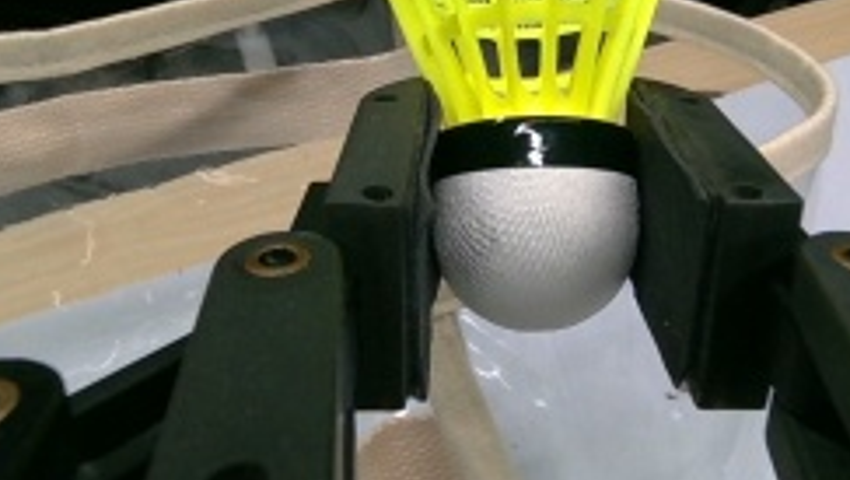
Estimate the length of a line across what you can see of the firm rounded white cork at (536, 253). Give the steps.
Physical size ≈ 1.9 cm
Opposite edges: (536, 166), (536, 331)
Apparent size = 331 − 166 = 165 px
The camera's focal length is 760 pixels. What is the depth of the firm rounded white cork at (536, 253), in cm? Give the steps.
Depth = focal length × physical size ÷ apparent size = 760 × 1.9 ÷ 165 = 8.8 cm
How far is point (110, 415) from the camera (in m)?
0.065
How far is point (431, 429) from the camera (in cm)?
16.2
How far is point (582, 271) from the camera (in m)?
0.088
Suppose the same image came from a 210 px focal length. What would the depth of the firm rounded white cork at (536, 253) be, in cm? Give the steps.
Depth = focal length × physical size ÷ apparent size = 210 × 1.9 ÷ 165 = 2.4 cm
